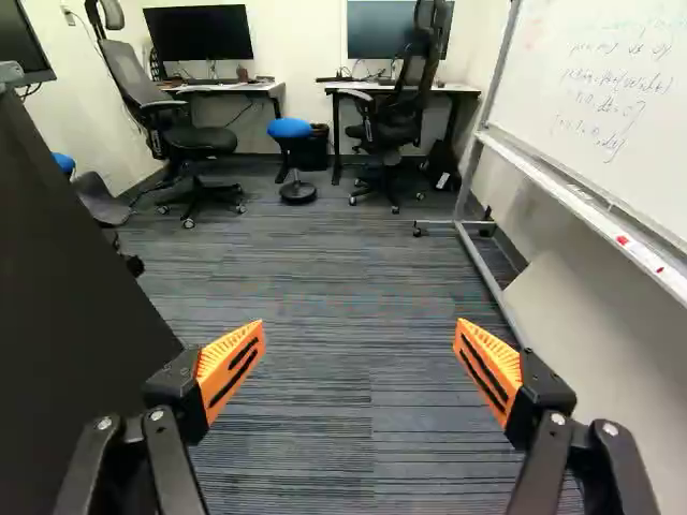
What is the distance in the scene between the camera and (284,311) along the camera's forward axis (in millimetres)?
1272

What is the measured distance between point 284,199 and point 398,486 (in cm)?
205.7

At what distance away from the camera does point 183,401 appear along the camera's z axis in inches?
4.34

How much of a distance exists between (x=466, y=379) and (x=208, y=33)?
2905mm

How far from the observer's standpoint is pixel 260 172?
106.38 inches

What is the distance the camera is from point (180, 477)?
0.084 metres

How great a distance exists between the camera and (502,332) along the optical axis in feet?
3.924

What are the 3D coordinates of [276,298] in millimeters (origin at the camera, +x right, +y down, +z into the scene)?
(-403, 151, 1337)

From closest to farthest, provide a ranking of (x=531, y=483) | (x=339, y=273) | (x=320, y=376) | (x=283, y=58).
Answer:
1. (x=531, y=483)
2. (x=320, y=376)
3. (x=339, y=273)
4. (x=283, y=58)

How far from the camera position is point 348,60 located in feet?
7.368

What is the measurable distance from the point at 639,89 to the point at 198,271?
188.2 cm

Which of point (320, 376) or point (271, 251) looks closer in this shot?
point (320, 376)

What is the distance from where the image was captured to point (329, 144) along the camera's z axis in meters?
2.779

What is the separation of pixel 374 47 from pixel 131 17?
6.396 feet

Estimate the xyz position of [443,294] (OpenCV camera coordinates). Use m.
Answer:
(0.484, 0.131, 1.372)

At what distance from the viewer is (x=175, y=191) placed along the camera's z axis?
2.268 m

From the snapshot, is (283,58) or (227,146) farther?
(283,58)

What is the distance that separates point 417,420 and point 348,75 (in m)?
2.705

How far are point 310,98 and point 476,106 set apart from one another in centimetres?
149.0

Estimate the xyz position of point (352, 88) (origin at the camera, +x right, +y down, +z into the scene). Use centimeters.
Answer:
(-0.7, -139.7, 195.9)

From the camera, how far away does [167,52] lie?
2011 mm

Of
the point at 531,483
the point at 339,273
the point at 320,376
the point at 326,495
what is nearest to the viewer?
the point at 531,483

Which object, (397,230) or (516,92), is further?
(397,230)
